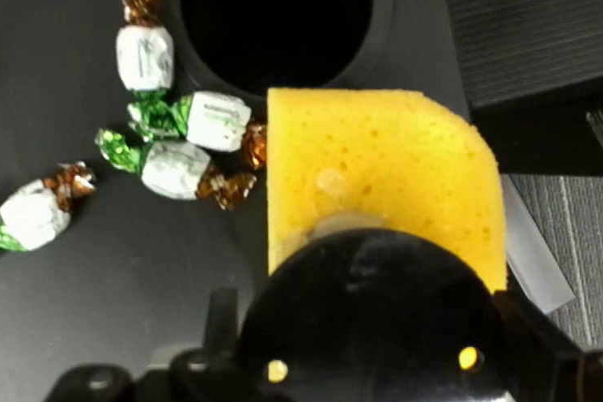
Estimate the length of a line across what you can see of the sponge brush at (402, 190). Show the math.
Actual span ≈ 6.6 cm
Endpoints: (267, 188), (502, 192)
Span in the image = √((502 − 267)² + (192 − 188)²) = 235 px
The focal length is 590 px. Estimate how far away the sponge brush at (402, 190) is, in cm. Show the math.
Distance = focal length × actual span / span in the image = 590 × 6.6 / 235 = 16.6 cm
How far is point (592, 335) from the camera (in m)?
1.041
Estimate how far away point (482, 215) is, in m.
0.167
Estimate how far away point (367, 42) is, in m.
0.227
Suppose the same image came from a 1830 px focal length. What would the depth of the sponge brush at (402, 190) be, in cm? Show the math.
Distance = focal length × actual span / span in the image = 1830 × 6.6 / 235 = 51.4 cm
